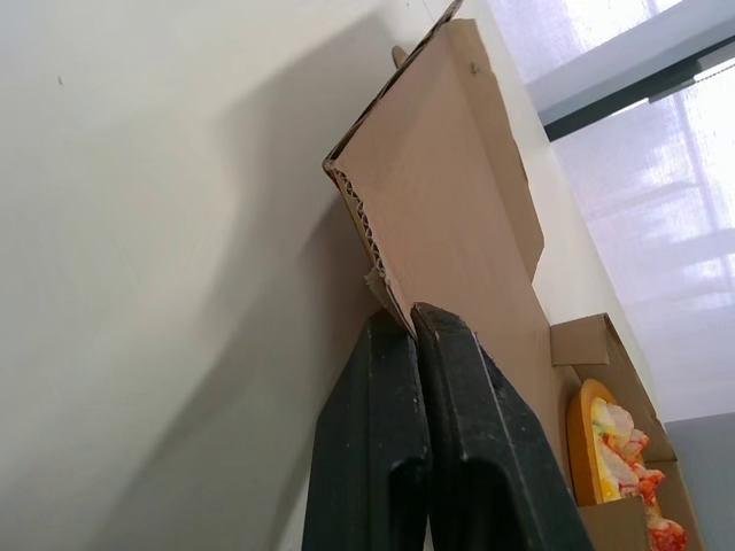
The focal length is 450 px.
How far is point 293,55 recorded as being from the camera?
143 mm

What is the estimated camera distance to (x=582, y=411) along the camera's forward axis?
0.28m

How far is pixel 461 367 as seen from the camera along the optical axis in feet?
0.23

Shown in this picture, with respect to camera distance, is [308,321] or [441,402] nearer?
[441,402]

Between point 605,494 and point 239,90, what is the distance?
0.876 ft

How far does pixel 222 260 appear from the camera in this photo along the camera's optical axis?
96mm

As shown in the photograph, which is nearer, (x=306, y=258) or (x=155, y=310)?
(x=155, y=310)

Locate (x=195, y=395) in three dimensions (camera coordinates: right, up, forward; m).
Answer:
(-0.032, -0.022, 0.083)

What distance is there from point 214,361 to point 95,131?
0.05 meters

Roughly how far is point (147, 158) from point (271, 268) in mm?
34

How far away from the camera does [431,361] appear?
0.231 ft

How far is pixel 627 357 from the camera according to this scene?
31.3 centimetres

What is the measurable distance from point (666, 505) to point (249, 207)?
0.35 m

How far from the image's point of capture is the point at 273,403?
9.4 cm

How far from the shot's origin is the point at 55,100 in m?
0.08

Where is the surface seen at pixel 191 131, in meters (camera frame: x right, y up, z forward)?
(-0.040, 0.032, 0.101)

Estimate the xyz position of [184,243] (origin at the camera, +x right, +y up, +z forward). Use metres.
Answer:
(-0.037, 0.007, 0.091)

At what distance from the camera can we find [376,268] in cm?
8.8

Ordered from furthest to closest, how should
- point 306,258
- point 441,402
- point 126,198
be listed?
point 306,258, point 126,198, point 441,402

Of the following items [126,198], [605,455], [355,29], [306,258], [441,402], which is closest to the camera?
[441,402]

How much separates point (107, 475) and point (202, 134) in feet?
0.23

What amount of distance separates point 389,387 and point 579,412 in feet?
0.83

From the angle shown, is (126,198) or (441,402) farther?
(126,198)
